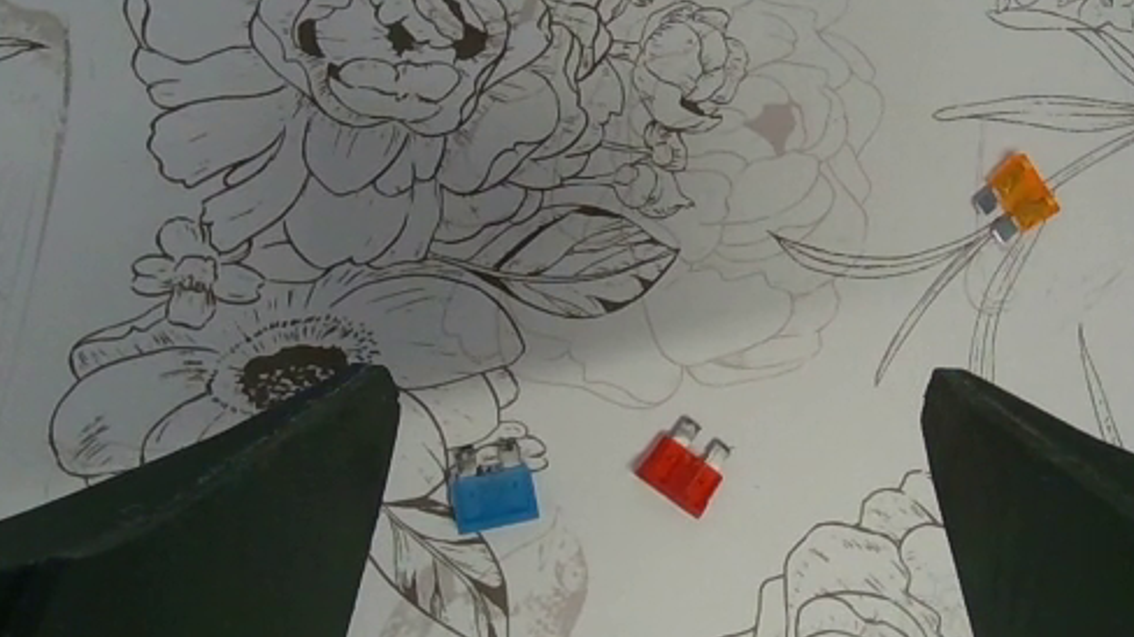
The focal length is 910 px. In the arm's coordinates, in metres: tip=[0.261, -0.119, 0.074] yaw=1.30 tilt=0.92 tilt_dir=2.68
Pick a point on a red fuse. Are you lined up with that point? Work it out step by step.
Red fuse: at (684, 475)
Going straight down, the gripper lands at: (571, 355)
Error right in the picture ~ 0.028 m
Error up in the picture ~ -0.030 m
Picture right, in the arm's axes = (cos(yaw), sin(yaw)) = (cos(1.30), sin(1.30)) = (0.267, 0.964)
Picture up, in the arm's axes = (-sin(yaw), cos(yaw)) = (-0.964, 0.267)
Move = error right * picture right + error up * picture up = 0.028 * (0.267, 0.964) + (-0.030) * (-0.964, 0.267) = (0.036, 0.019) m
Goal = tip + move = (0.261, -0.119) + (0.036, 0.019) = (0.297, -0.100) m
Distance to move = sqrt(0.036**2 + 0.019**2) = 0.041 m
Lined up (within 0.02 m)? 0.041 >= 0.02, so no
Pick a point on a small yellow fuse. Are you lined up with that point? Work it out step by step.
Small yellow fuse: at (1016, 189)
Going straight down, the gripper lands at: (571, 355)
Error right in the picture ~ 0.122 m
Error up in the picture ~ 0.043 m
Picture right, in the arm's axes = (cos(yaw), sin(yaw)) = (cos(1.30), sin(1.30)) = (0.267, 0.964)
Picture up, in the arm's axes = (-sin(yaw), cos(yaw)) = (-0.964, 0.267)
Move = error right * picture right + error up * picture up = 0.122 * (0.267, 0.964) + 0.043 * (-0.964, 0.267) = (-0.009, 0.129) m
Goal = tip + move = (0.261, -0.119) + (-0.009, 0.129) = (0.252, 0.010) m
Distance to move = sqrt((-0.009)**2 + 0.129**2) = 0.129 m
Lined up (within 0.02 m)? 0.129 >= 0.02, so no
